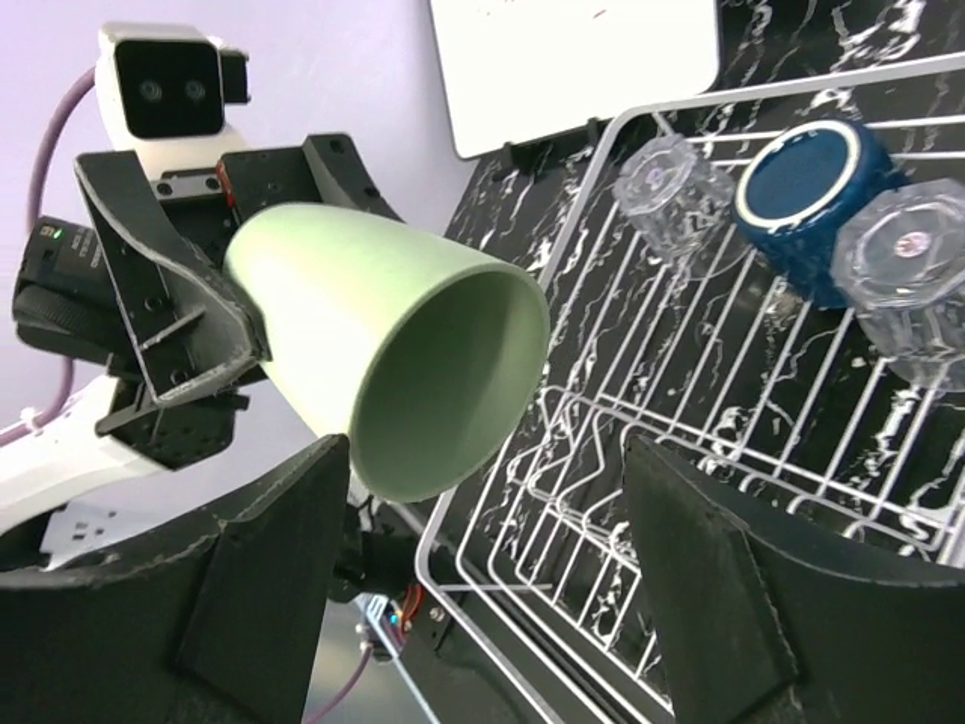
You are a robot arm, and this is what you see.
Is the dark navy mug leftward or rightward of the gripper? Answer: For alignment with the dark navy mug, the direction of travel is right.
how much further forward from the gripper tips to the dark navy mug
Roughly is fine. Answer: The along-axis distance from the fingertips to the dark navy mug works out to 214 millimetres.
